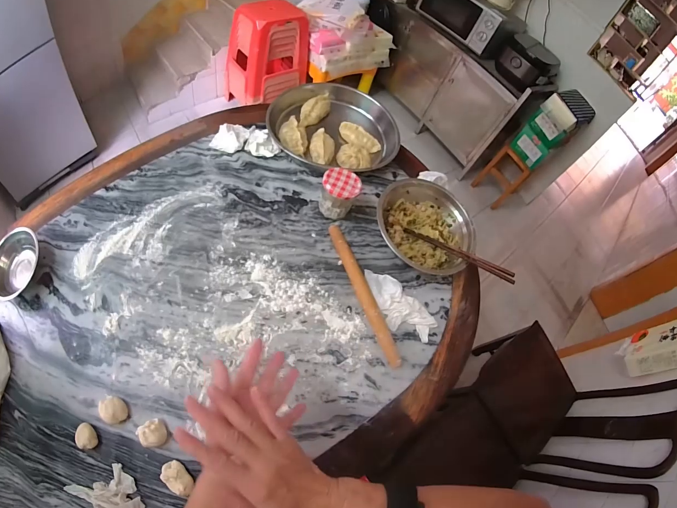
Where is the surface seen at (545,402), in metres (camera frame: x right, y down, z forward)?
(0.761, 0.519, 0.973)

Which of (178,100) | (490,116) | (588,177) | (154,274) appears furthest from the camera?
(588,177)

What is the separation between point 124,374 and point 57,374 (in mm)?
156

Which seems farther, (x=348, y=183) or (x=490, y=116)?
(x=490, y=116)

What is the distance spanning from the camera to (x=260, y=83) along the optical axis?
1.574m

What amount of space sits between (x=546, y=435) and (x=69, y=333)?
143.9 centimetres

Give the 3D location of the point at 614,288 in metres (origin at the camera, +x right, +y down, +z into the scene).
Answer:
(1.682, 0.157, 1.532)

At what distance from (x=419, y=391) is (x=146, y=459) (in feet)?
1.599

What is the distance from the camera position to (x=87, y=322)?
0.474m

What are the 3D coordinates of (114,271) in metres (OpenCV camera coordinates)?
(-0.411, 0.023, 0.520)

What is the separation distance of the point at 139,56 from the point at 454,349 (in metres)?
2.577

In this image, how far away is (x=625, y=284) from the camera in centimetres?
144.6

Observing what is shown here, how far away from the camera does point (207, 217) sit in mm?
610

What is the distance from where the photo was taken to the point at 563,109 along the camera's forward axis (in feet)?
3.970

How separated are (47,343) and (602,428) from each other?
4.850 ft

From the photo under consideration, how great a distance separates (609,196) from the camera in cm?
278.9

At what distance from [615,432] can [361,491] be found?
95.7cm

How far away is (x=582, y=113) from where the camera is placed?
1.231 metres

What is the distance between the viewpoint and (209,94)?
71.13 inches

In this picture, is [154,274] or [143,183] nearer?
[154,274]

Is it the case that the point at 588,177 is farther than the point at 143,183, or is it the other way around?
the point at 588,177

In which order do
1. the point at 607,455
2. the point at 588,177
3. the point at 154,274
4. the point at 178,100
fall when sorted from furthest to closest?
the point at 588,177 → the point at 178,100 → the point at 607,455 → the point at 154,274

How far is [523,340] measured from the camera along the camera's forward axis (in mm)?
1064
